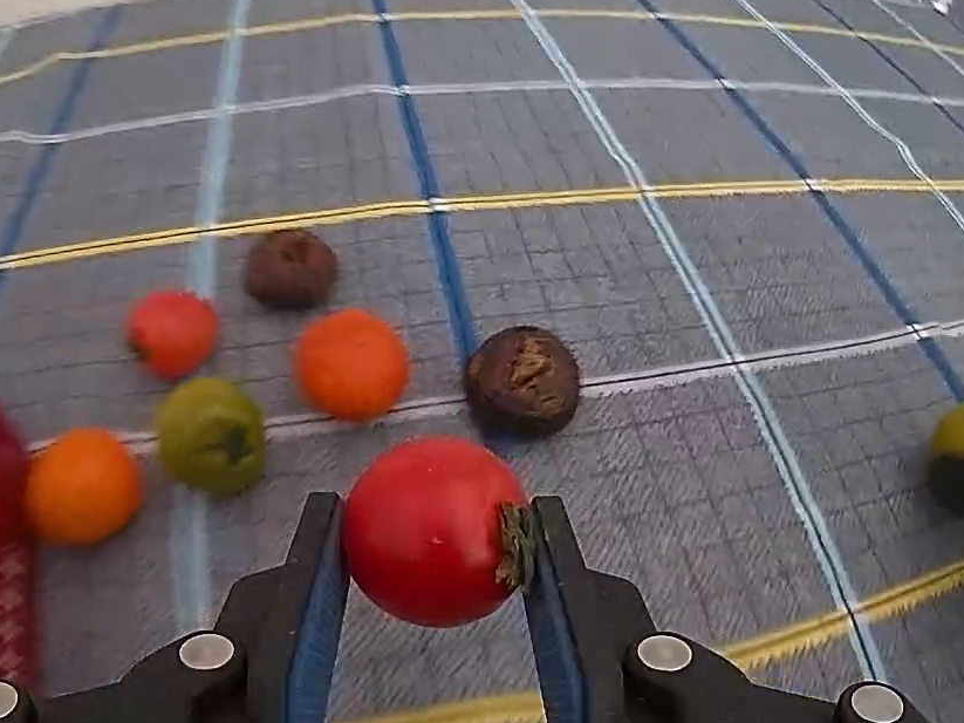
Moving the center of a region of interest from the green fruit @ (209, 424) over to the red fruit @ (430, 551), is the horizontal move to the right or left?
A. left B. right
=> B
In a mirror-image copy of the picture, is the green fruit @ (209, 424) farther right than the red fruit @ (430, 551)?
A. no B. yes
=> B
